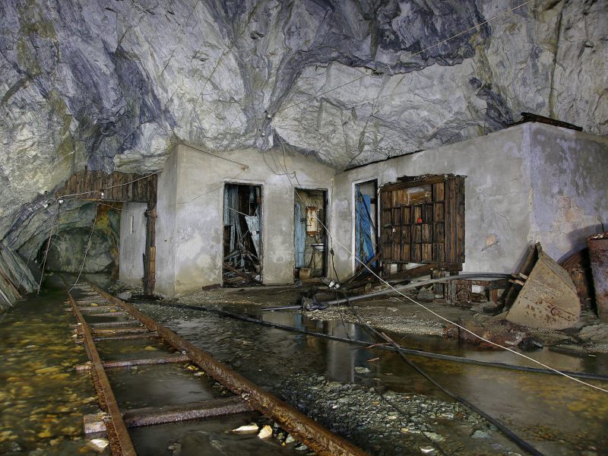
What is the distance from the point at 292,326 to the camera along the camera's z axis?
6.01m

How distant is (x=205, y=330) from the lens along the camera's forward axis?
5.86 meters

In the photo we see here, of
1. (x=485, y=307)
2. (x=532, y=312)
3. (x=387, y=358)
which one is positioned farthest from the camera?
(x=485, y=307)

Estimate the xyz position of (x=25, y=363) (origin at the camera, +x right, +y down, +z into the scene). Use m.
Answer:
(-2.90, 1.41, 4.01)

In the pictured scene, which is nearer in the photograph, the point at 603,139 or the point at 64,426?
the point at 64,426

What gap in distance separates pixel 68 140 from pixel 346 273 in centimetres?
764

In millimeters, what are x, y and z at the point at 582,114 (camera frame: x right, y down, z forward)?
(5406, -2205, 7465)

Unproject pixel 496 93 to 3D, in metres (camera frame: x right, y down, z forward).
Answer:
(3.86, -2.70, 7.70)

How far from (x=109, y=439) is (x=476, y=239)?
282 inches

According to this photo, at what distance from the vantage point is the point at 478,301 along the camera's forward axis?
24.3 ft

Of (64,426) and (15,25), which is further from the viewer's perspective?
(15,25)

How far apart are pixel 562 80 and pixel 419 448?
24.6ft

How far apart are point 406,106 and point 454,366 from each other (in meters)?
6.40

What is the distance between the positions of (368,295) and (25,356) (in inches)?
217

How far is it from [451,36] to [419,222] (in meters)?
3.76

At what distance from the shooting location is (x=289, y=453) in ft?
7.57

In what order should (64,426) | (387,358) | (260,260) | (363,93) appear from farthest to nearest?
(260,260)
(363,93)
(387,358)
(64,426)

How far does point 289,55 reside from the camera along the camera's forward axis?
824 centimetres

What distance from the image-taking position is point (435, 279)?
7.46 meters

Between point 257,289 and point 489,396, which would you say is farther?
point 257,289

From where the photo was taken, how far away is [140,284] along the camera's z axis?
12.3 metres

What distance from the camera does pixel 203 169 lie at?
9867 millimetres

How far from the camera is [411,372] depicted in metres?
3.87
